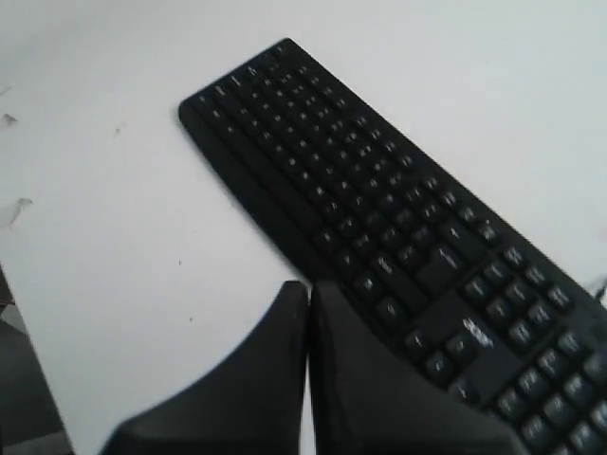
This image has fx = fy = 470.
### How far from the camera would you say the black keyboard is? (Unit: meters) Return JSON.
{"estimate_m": 0.339}

